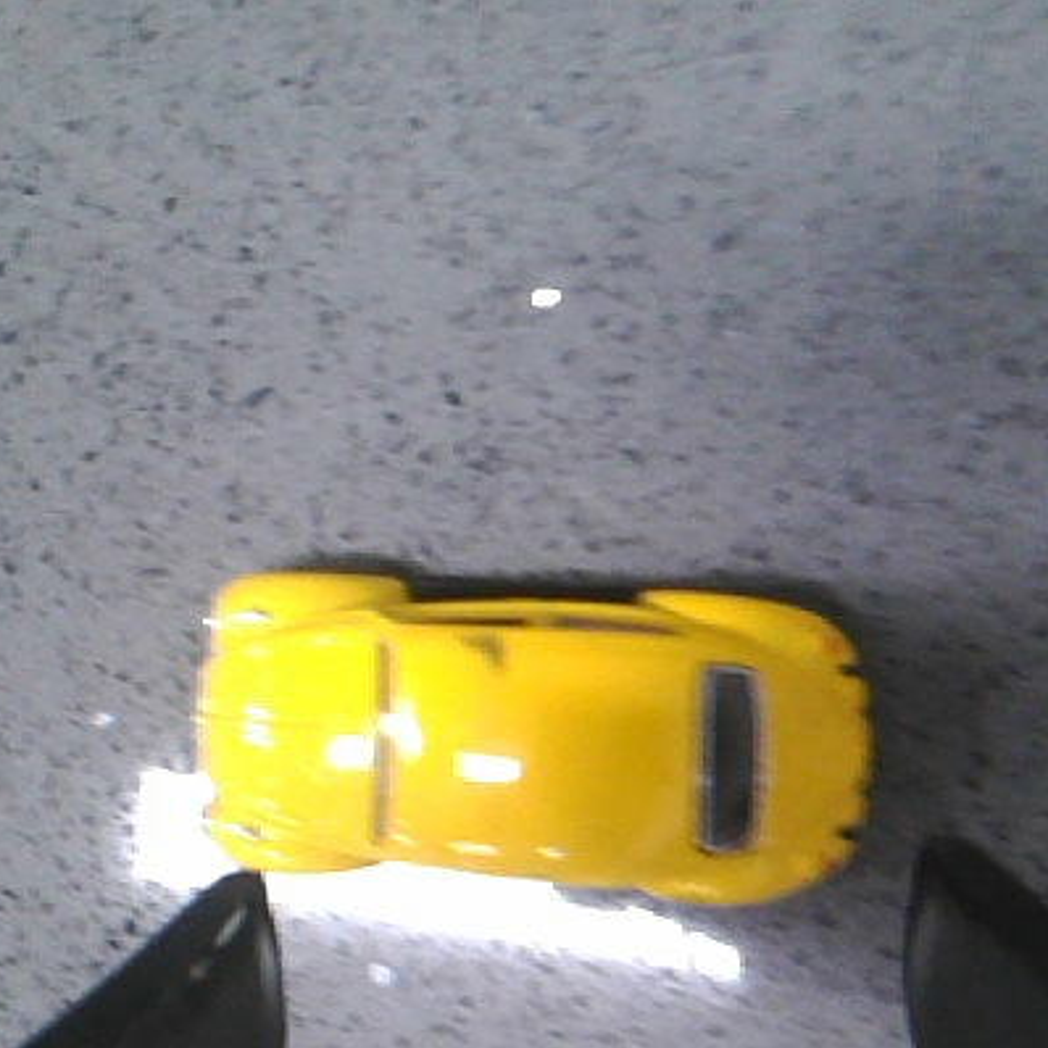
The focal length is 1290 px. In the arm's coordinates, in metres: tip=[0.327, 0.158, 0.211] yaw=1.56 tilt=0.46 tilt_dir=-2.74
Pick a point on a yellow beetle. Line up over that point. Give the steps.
Yellow beetle: at (670, 746)
Spot straight below the gripper: (703, 853)
Offset right in the picture ≈ -0.003 m
Offset up in the picture ≈ 0.015 m
Picture right, in the arm's axes = (cos(yaw), sin(yaw)) = (cos(1.56), sin(1.56)) = (0.011, 1.000)
Picture up, in the arm's axes = (-sin(yaw), cos(yaw)) = (-1.000, 0.011)
Move = offset right × picture right + offset up × picture up = -0.003 × (0.011, 1.000) + 0.015 × (-1.000, 0.011) = (-0.015, -0.003) m
New position = tip + move = (0.327, 0.158) + (-0.015, -0.003) = (0.312, 0.155) m
Length of the move = √((-0.015)² + (-0.003)²) = 0.015 m
Lined up to begin with (within 0.02 m)? 0.015 < 0.02, so yes
